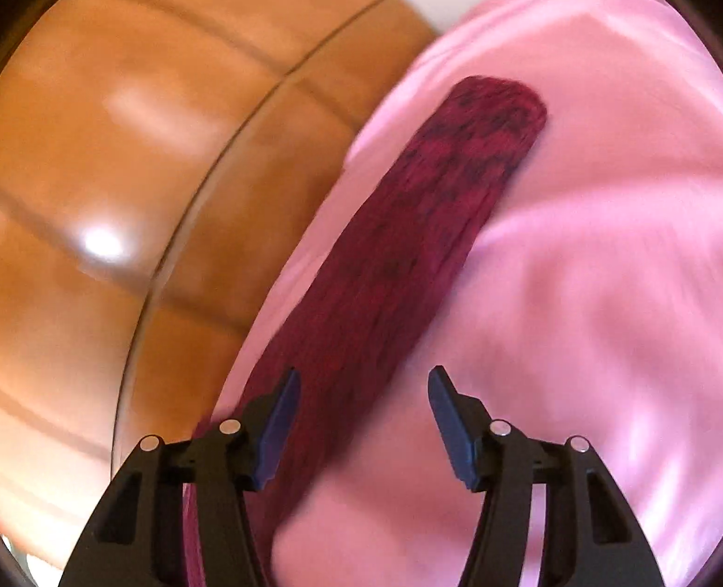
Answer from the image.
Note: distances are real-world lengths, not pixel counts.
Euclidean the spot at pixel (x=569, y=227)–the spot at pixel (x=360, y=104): 16 inches
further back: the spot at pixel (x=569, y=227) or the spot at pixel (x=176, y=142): The spot at pixel (x=176, y=142)
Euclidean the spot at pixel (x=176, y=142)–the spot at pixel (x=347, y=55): 12 inches
